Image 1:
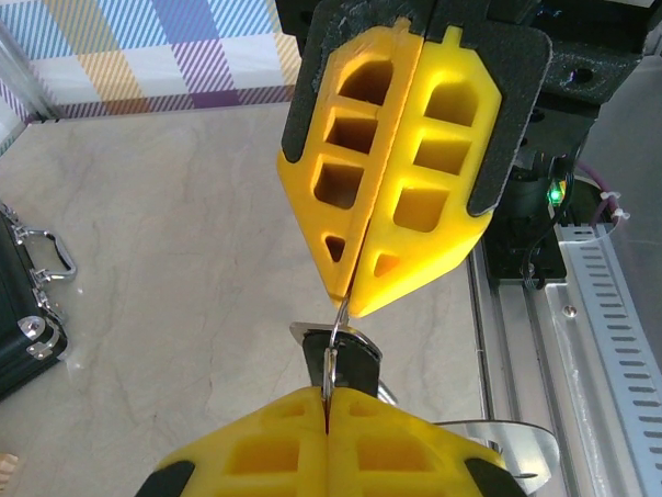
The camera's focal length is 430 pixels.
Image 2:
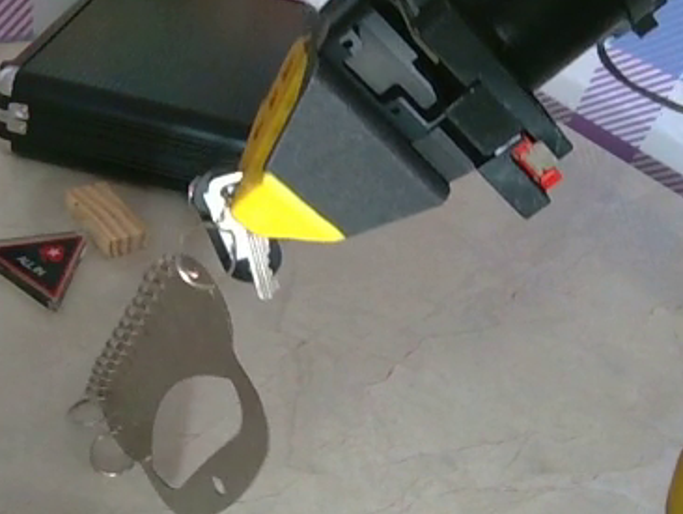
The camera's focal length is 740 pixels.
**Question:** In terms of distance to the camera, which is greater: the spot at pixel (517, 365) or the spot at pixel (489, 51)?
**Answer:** the spot at pixel (517, 365)

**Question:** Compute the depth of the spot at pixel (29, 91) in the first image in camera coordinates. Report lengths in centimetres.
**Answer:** 76 cm

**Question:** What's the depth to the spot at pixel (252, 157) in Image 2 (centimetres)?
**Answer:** 24 cm

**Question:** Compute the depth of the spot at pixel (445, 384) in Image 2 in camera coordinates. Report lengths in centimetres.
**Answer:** 45 cm

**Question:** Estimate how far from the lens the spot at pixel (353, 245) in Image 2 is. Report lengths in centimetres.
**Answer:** 53 cm

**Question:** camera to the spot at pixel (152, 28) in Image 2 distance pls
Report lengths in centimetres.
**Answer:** 58 cm

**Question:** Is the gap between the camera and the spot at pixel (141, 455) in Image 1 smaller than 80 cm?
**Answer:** yes

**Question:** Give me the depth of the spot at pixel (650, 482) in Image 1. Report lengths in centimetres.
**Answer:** 30 cm

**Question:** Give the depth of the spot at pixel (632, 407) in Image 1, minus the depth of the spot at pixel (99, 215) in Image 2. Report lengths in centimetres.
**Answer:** -13 cm

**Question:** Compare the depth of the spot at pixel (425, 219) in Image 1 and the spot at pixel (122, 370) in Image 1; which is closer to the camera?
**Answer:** the spot at pixel (425, 219) in Image 1

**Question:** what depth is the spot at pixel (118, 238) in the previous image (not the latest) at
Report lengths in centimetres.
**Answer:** 53 cm

